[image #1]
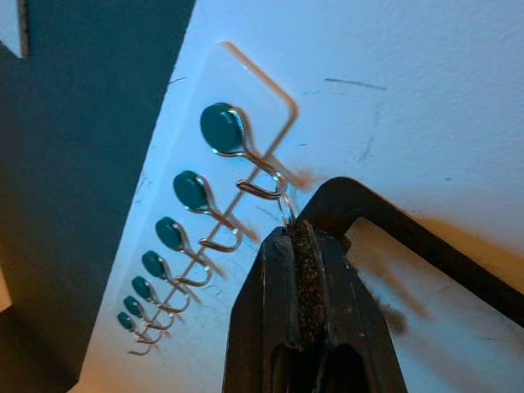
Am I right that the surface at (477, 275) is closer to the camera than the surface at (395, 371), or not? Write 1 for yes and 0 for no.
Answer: 0
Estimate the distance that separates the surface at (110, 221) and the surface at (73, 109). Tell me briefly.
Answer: ~7.6 cm
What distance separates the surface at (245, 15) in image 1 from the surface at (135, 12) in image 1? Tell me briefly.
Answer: About 5.4 cm apart.
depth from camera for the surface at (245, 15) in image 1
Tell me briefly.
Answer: Estimated at 10.8 cm.
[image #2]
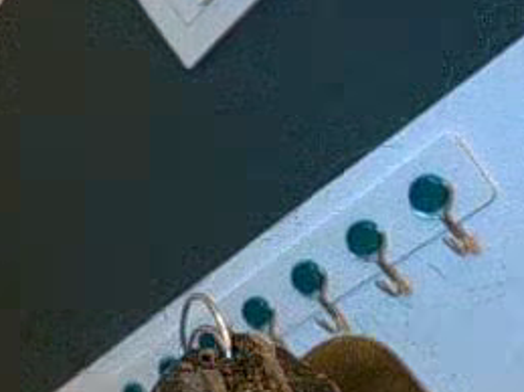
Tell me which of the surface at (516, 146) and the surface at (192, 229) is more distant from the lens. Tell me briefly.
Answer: Looks like the surface at (192, 229).
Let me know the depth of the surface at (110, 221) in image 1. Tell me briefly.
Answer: Approximately 22.9 cm.
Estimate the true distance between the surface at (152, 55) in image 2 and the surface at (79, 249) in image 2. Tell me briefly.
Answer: Looks like 13.3 cm.
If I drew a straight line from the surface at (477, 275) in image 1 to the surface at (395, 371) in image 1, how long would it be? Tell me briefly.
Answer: Just about 5.1 cm.
